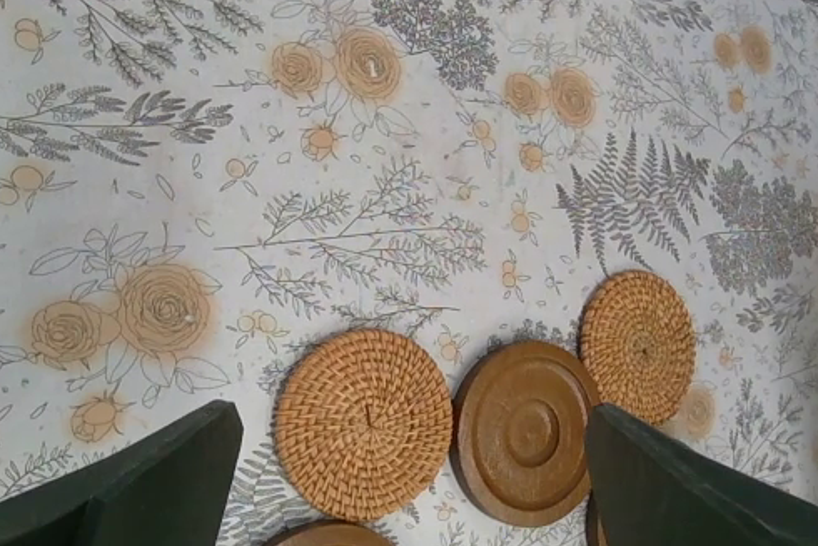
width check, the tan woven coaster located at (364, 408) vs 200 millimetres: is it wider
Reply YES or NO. NO
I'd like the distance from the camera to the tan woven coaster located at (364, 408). 33.6 centimetres
